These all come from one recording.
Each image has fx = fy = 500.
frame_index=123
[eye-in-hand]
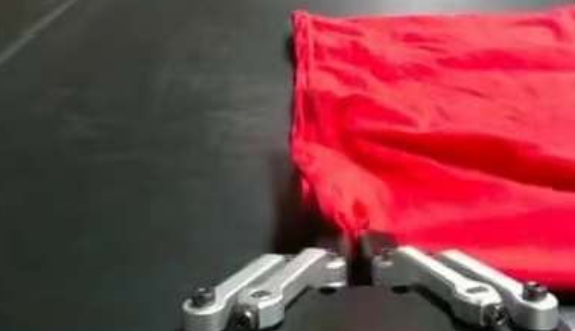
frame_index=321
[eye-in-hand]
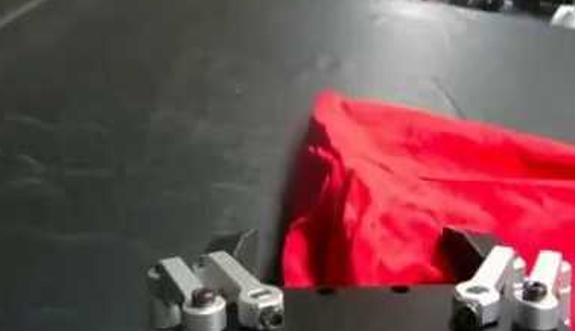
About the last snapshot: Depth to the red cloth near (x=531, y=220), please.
10.1 inches
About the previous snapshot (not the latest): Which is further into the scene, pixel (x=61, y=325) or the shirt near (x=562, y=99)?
The shirt near (x=562, y=99)
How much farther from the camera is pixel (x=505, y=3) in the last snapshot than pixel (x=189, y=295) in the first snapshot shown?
125.7 inches
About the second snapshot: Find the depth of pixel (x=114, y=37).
15.2 inches
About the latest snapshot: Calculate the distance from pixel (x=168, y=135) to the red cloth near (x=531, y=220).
8.0 inches
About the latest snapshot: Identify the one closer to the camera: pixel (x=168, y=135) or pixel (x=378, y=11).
Pixel (x=168, y=135)
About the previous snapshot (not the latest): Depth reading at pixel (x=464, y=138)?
10.9 inches
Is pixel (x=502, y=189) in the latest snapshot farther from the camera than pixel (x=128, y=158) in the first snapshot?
No
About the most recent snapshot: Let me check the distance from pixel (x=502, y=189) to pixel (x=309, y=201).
4.2 inches
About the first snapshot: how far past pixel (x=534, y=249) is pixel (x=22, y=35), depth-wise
9.0 inches
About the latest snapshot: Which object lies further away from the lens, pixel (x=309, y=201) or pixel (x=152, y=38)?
Pixel (x=152, y=38)
